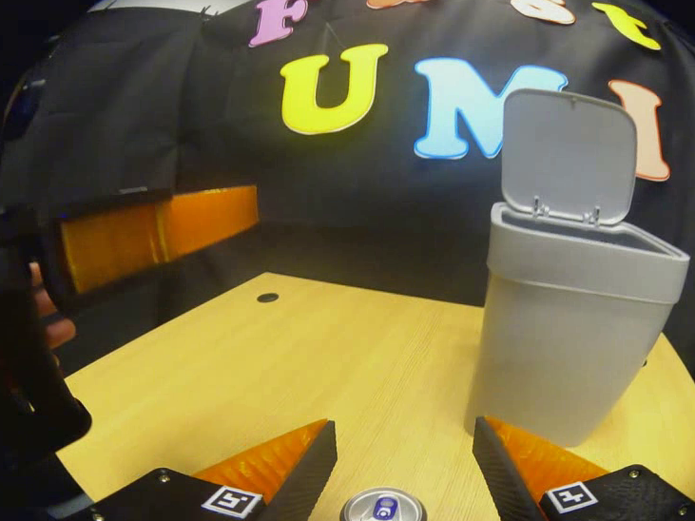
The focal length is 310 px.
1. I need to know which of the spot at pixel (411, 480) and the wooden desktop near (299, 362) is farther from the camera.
the wooden desktop near (299, 362)
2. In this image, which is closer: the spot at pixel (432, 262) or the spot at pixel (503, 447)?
the spot at pixel (503, 447)
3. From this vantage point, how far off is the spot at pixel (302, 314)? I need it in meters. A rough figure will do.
approximately 0.61 m
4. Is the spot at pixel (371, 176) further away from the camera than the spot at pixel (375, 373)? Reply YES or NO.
YES
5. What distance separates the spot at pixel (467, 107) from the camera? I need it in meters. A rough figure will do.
approximately 0.53 m
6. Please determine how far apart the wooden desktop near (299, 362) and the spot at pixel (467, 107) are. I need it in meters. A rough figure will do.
approximately 0.65 m
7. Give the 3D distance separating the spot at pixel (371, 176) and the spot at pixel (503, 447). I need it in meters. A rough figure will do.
approximately 0.65 m
